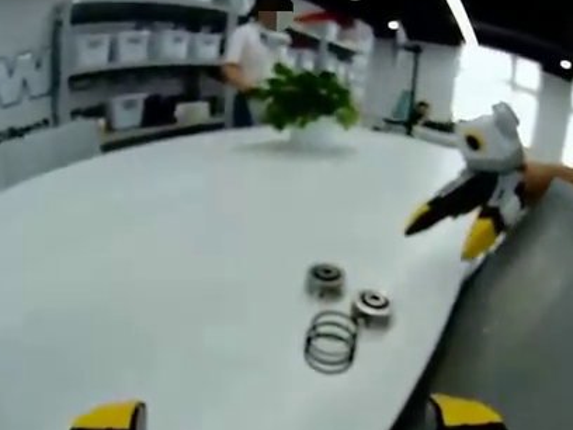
Of the two, pixel 299,214 and pixel 444,94, the farther is pixel 444,94.
The estimated depth of pixel 49,350 from the camera is 18.9 cm.
In the real scene, pixel 465,219 and pixel 444,94 are separated by 487.0 cm, point to point.
Of the two, pixel 152,62 and pixel 388,27, the one nearest the camera is pixel 152,62.
The range from the camera to pixel 346,93 is 90.5 cm.
